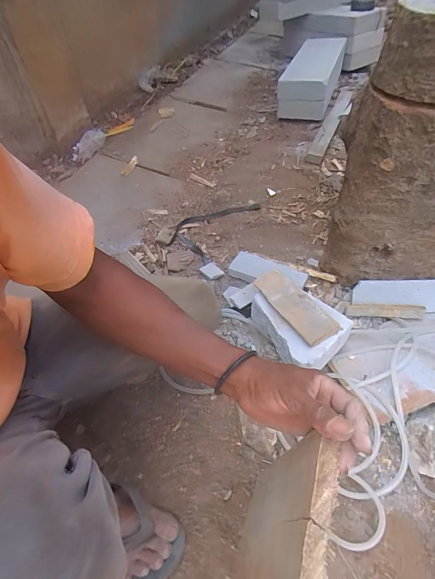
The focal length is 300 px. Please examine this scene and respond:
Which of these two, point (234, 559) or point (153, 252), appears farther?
point (153, 252)

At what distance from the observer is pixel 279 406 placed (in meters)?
0.29

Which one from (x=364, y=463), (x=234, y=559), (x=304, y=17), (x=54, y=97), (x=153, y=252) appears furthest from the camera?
(x=304, y=17)

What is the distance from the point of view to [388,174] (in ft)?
1.77

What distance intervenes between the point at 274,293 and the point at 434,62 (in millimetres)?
441

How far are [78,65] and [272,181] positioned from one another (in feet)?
2.80

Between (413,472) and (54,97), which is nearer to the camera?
(413,472)

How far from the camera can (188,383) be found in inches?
25.46

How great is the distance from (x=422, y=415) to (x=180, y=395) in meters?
0.48

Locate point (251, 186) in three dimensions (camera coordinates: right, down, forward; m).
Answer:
(0.115, -0.354, 1.041)

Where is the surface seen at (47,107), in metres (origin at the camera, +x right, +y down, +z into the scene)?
(-0.606, -0.647, 1.084)

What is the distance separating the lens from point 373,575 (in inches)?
19.96

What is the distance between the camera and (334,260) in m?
0.74

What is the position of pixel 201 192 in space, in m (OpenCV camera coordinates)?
(-0.057, -0.349, 1.096)

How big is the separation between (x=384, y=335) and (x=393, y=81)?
0.48m

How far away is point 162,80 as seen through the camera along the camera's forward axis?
1493 millimetres

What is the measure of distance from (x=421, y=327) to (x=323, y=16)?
155.5 centimetres

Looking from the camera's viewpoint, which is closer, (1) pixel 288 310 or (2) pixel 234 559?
(2) pixel 234 559

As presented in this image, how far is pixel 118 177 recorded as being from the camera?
3.705 ft

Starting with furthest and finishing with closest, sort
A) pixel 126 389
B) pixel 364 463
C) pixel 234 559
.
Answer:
1. pixel 126 389
2. pixel 364 463
3. pixel 234 559

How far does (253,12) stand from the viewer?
1845 millimetres

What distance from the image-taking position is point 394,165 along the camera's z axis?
0.53 m

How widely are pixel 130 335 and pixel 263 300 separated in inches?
14.79
